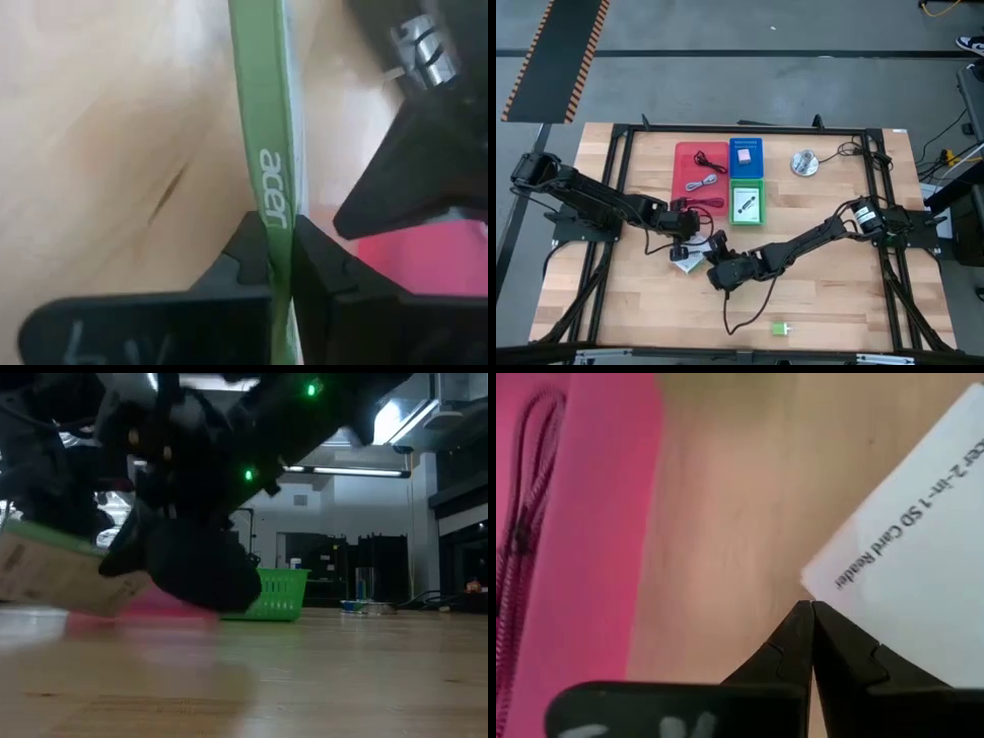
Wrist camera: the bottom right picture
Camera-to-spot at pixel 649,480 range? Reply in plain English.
Roughly 14.7 cm from the viewpoint.
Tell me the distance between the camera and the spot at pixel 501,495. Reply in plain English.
Its depth is about 15.3 cm.
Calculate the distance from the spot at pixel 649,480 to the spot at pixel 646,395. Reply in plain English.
Close to 3.4 cm.
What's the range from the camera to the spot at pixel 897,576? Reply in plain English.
8.8 cm or so.
